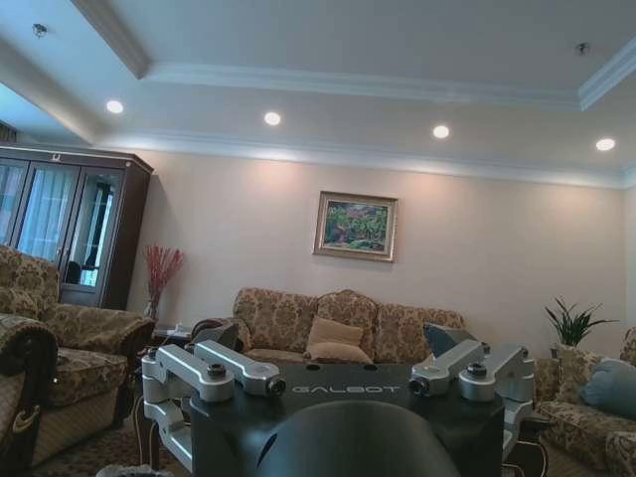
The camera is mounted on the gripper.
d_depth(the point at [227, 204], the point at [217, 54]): 106 centimetres
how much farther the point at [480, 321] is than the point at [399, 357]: 58 centimetres
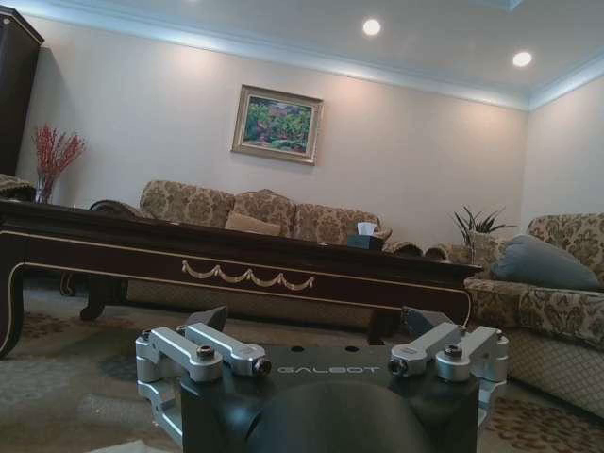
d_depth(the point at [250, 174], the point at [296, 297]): 219 centimetres
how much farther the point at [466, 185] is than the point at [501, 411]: 244 centimetres
